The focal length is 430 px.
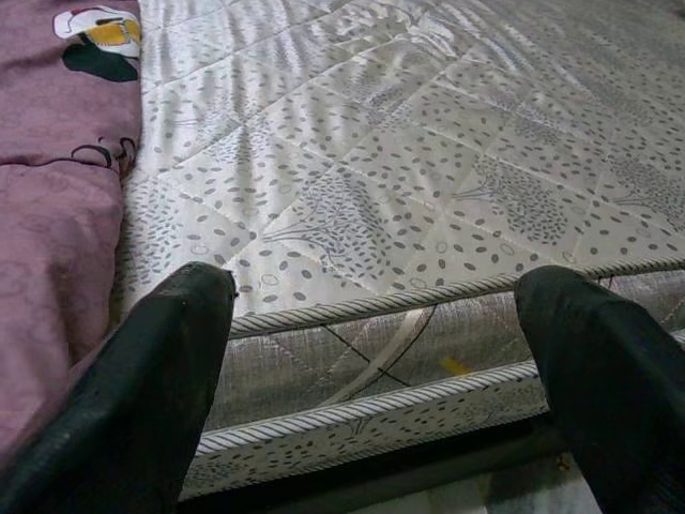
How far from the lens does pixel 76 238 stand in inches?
8.97

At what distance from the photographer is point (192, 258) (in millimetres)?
283

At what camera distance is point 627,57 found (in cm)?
64.0

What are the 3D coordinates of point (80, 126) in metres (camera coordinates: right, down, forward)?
(-0.188, -0.091, 0.312)

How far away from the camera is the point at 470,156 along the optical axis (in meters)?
0.402

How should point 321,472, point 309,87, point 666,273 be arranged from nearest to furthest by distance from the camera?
point 666,273 < point 321,472 < point 309,87

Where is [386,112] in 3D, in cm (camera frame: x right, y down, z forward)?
(4.3, -14.0, 43.5)

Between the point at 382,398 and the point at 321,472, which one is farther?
the point at 321,472

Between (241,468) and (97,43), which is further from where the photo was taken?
(97,43)

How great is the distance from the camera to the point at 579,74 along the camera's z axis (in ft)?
1.863

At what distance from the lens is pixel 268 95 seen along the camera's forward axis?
0.429 m

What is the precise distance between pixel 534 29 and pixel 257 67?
45.2cm

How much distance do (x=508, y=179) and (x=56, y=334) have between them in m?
0.350

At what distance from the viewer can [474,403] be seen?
1.136ft

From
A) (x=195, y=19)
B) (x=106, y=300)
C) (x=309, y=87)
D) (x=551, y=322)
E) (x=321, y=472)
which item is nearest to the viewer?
(x=551, y=322)

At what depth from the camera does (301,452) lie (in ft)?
1.071

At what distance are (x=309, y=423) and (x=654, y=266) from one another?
28.6 cm

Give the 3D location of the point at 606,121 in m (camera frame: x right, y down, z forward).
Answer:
(0.293, -0.148, 0.489)

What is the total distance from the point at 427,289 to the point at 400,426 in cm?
12.5

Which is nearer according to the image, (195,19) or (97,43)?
(97,43)

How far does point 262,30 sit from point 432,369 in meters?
0.445

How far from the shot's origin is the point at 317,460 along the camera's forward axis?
0.361m

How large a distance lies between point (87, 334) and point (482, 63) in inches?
20.76
